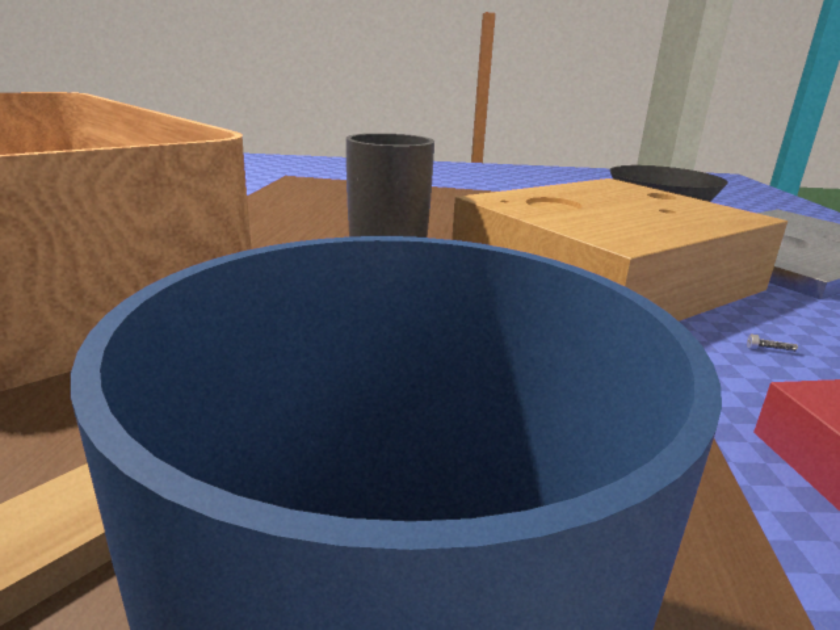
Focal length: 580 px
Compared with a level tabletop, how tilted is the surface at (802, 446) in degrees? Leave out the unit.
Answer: 90
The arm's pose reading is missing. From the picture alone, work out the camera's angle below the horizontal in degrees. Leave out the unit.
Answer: 25
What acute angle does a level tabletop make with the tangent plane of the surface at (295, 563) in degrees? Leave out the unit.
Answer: 90
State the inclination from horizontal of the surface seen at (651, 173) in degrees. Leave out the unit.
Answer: 61
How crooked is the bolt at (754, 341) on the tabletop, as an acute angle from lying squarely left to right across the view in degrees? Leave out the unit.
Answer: 14
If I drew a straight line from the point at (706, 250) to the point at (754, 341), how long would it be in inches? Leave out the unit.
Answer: 2
